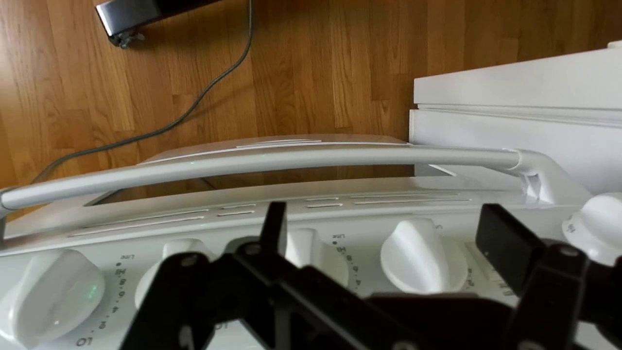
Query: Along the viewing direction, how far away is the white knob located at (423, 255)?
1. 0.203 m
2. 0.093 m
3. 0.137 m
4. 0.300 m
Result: 1.
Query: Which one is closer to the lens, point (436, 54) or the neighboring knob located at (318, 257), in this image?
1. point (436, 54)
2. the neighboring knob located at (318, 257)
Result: 2.
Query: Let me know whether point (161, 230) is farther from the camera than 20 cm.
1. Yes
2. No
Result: 1.
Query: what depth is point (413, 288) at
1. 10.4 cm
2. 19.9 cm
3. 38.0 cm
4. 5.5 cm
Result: 2.
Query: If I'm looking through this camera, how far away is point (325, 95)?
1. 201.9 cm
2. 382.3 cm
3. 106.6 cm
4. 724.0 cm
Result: 3.
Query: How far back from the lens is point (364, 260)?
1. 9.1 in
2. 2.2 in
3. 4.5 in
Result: 1.
